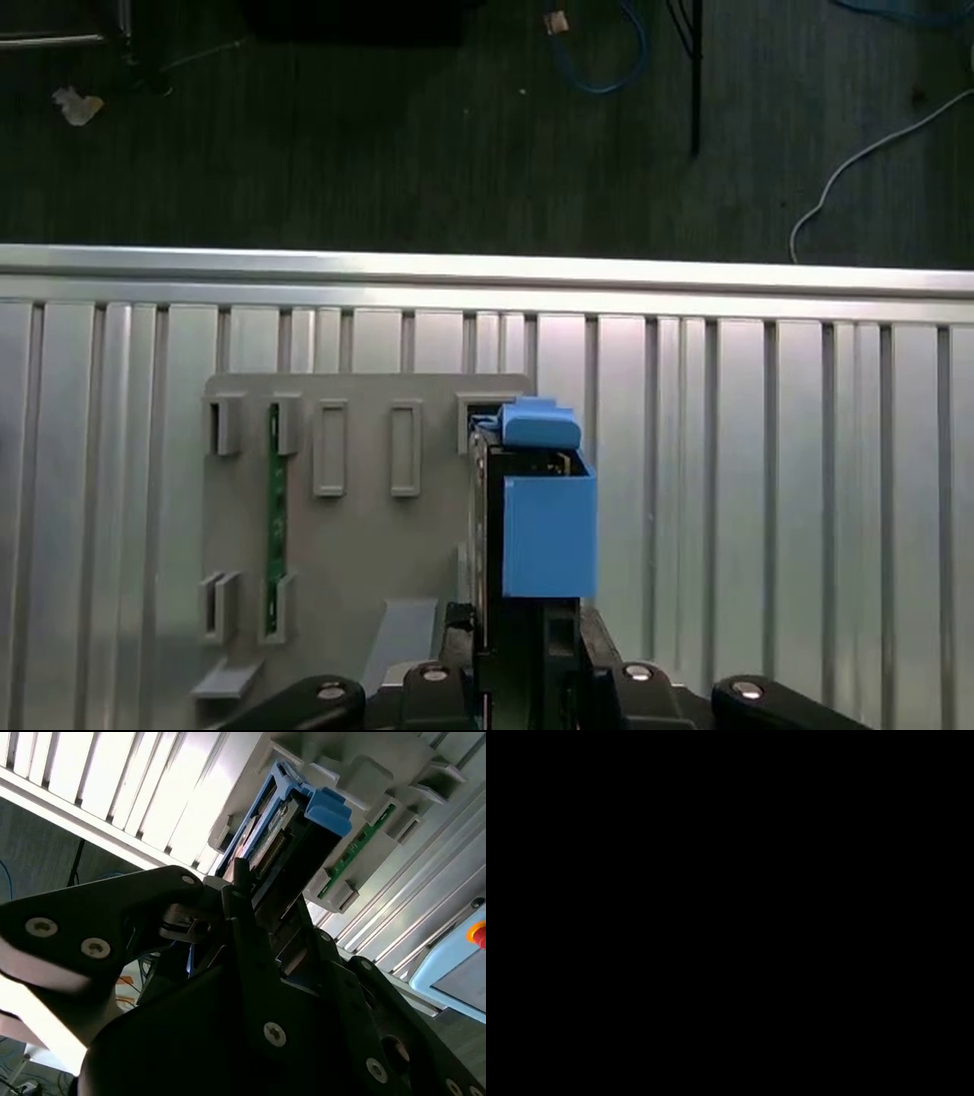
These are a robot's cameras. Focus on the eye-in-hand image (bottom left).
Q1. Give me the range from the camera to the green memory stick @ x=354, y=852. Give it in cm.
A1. 35.3 centimetres or so.

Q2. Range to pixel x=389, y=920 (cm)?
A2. I'd estimate 43.6 centimetres.

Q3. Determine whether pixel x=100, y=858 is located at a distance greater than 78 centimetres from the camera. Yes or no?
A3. yes

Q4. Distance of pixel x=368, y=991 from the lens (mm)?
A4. About 113 millimetres.

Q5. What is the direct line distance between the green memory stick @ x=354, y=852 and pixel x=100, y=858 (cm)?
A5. Estimated: 119.5 centimetres.

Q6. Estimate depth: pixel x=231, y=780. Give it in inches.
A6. About 13.5 inches.

